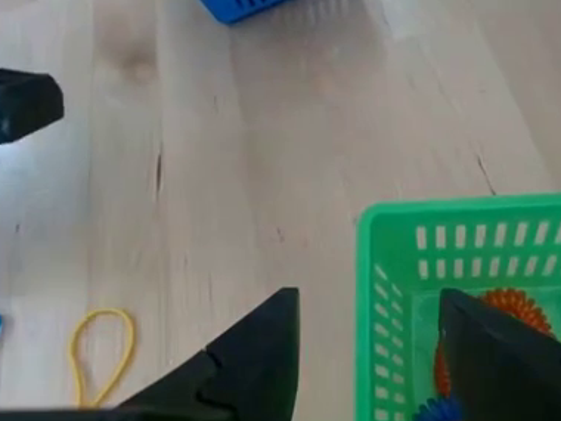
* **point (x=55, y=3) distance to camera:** 37.1 cm
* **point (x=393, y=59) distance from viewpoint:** 26.2 cm
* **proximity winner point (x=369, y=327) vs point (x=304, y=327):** Point (x=369, y=327)
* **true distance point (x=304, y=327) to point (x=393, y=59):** 15.2 cm
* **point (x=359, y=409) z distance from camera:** 14.0 cm
